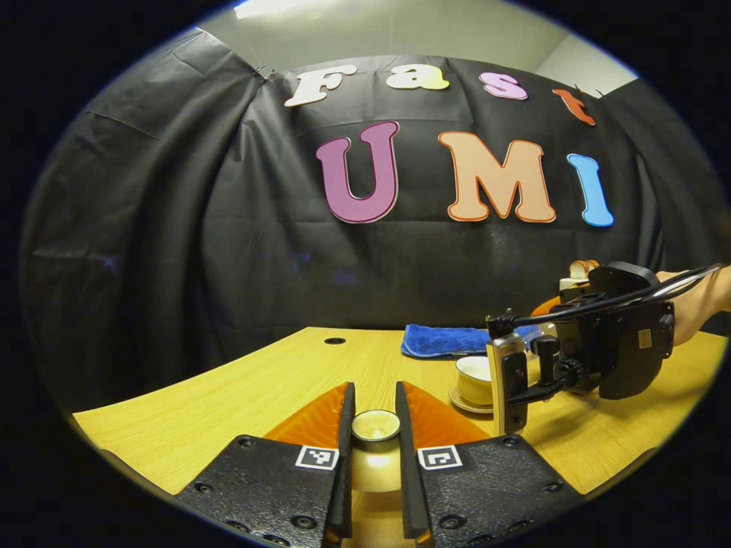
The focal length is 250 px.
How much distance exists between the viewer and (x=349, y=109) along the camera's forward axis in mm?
662

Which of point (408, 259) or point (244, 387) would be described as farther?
point (408, 259)

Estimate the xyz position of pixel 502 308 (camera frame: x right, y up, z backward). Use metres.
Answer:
(0.380, -0.108, -0.591)

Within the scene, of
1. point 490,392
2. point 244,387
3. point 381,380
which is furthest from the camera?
point 381,380

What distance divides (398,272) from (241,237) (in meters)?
0.465

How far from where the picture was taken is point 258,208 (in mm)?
671

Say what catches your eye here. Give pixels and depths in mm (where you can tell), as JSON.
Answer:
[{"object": "folded blue cloth", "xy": [440, 339], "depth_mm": 440}, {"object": "shallow round saucer", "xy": [461, 403], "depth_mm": 226}, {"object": "table", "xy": [209, 403], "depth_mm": 215}, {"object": "teacup lid", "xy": [376, 425]}]

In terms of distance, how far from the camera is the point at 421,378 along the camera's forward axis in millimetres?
337

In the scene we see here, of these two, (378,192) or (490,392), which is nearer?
(490,392)

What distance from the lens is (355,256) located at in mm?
678

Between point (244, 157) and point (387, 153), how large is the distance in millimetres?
473

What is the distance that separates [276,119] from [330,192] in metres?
0.451

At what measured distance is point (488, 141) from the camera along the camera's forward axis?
0.570 m

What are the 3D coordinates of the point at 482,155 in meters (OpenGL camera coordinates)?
(0.329, 0.388, -0.562)

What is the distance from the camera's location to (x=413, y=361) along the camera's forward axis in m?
0.420

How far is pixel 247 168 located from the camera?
646 millimetres

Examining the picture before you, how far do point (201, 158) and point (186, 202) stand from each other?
6.65 inches

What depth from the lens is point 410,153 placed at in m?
0.619
